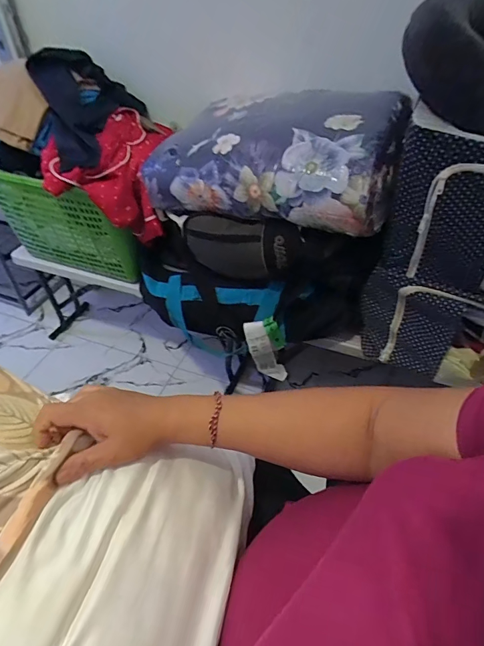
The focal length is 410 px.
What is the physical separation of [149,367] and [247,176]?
0.896 metres

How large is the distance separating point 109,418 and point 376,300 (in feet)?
2.286

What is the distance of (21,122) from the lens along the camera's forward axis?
941mm

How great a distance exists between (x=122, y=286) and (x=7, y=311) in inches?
29.37

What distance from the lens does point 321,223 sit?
79.2 centimetres

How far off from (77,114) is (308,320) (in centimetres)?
74.0

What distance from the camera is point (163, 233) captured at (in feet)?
3.323

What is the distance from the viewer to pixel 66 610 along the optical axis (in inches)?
11.84

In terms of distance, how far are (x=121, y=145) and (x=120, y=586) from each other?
93.7 cm

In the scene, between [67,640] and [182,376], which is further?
[182,376]

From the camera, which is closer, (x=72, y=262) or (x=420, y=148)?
(x=420, y=148)

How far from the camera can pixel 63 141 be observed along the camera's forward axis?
932 millimetres

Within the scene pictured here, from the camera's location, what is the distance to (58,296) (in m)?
1.533

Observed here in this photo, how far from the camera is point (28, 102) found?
0.937m

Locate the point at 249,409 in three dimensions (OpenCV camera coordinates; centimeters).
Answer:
(0.8, 8.7, 41.2)

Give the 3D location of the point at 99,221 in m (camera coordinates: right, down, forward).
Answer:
(-0.363, -0.260, 1.043)

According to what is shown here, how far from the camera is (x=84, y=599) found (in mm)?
309

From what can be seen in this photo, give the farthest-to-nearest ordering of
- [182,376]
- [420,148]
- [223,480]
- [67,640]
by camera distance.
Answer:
[182,376]
[420,148]
[223,480]
[67,640]

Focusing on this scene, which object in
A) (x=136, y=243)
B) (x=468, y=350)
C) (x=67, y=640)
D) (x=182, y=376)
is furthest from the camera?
(x=182, y=376)

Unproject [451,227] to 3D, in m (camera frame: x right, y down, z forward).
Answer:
(0.352, -0.161, 0.687)

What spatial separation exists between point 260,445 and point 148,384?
108.2 centimetres

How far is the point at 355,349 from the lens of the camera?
103.8 cm

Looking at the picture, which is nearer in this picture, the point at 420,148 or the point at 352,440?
the point at 352,440
